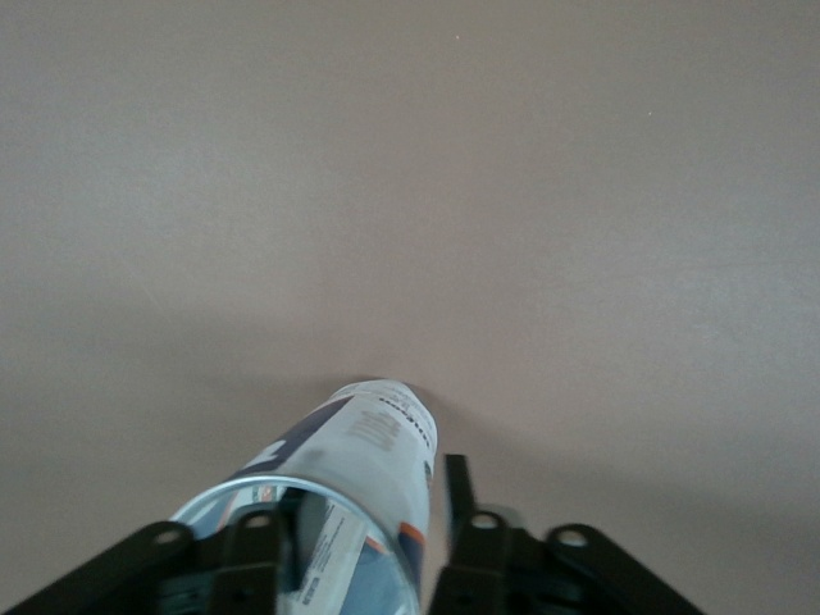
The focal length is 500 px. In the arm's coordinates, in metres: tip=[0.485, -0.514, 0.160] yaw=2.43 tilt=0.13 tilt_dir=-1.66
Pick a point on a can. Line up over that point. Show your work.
Can: pixel (360, 454)
Going straight down, the gripper lands at: (418, 411)
Gap right in the picture ≈ -0.004 m
Gap up in the picture ≈ 0.019 m, ignoring height (the point only appears below the landing spot because of the viewpoint)
Picture right, in the arm's axes = (cos(yaw), sin(yaw)) = (cos(2.43), sin(2.43)) = (-0.757, 0.653)
Picture up, in the arm's axes = (-sin(yaw), cos(yaw)) = (-0.653, -0.757)
Move = gap right × picture right + gap up × picture up = -0.004 × (-0.757, 0.653) + 0.019 × (-0.653, -0.757) = (-0.009, -0.017) m
Goal = tip + move = (0.485, -0.514) + (-0.009, -0.017) = (0.476, -0.531) m
Distance to move = √((-0.009)² + (-0.017)²) = 0.019 m
Lined up already (within 0.02 m)? 0.019 < 0.02, so yes
